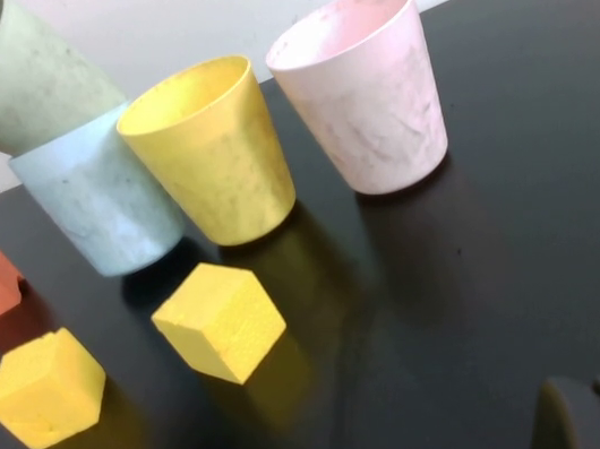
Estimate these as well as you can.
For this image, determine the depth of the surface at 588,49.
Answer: The camera is 34.0 cm from the surface at 588,49.
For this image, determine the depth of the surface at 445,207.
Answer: The camera is 29.3 cm from the surface at 445,207.
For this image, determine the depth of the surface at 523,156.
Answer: The camera is 29.6 cm from the surface at 523,156.
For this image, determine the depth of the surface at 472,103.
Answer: The camera is 35.0 cm from the surface at 472,103.
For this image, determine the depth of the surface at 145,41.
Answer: The camera is 56.5 cm from the surface at 145,41.
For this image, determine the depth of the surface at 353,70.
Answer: The camera is 27.4 cm from the surface at 353,70.
